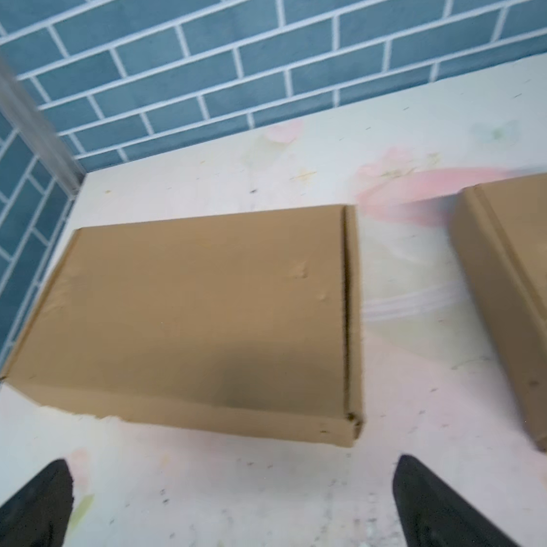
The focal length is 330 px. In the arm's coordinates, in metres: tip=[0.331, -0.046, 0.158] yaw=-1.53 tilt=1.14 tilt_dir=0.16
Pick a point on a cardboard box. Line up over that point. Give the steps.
Cardboard box: pixel (195, 321)
Going straight down, the gripper lands at: (283, 517)
Offset right in the picture ≈ -0.049 m
Offset up in the picture ≈ 0.114 m
Picture right, in the arm's axes = (cos(yaw), sin(yaw)) = (cos(-1.53), sin(-1.53)) = (0.041, -0.999)
Picture up, in the arm's axes = (-sin(yaw), cos(yaw)) = (0.999, 0.041)
Move = offset right · picture right + offset up · picture up = -0.049 · (0.041, -0.999) + 0.114 · (0.999, 0.041) = (0.112, 0.054) m
New position = tip + move = (0.331, -0.046) + (0.112, 0.054) = (0.443, 0.008) m
Distance to move = √(0.112² + 0.054²) = 0.124 m
Lined up to begin with (within 0.02 m)? 0.124 ≥ 0.02, so no
